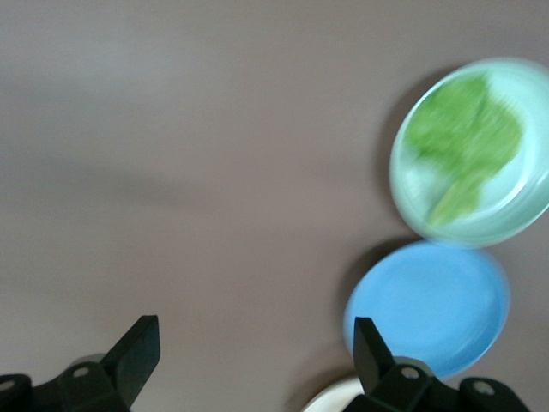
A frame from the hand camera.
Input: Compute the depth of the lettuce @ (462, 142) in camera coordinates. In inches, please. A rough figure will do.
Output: 14
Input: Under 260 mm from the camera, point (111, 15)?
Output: nope
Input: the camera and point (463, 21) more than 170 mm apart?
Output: yep
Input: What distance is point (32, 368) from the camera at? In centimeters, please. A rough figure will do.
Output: 46
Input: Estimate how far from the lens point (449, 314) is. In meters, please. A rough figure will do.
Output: 0.43
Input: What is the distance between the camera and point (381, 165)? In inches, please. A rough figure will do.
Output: 15
